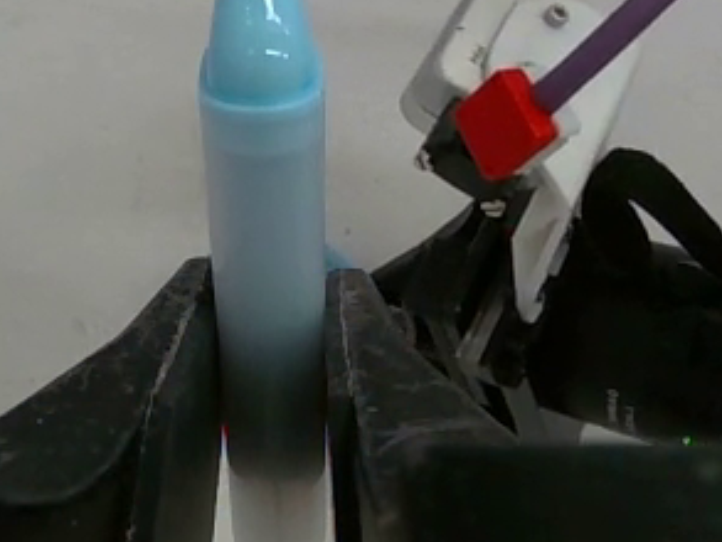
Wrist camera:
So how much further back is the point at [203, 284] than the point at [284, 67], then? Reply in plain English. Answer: 0.027 metres.
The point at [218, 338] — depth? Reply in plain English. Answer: Approximately 0.109 metres.
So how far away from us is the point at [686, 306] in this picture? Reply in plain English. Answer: Around 0.259 metres.
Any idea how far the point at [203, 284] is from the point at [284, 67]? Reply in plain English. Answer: Roughly 0.038 metres in a straight line.
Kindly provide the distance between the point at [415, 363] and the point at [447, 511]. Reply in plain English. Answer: Best guess: 0.067 metres.
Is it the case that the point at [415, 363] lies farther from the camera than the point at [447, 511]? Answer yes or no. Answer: yes
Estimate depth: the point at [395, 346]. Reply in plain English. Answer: The camera is 0.107 metres from the point at [395, 346].
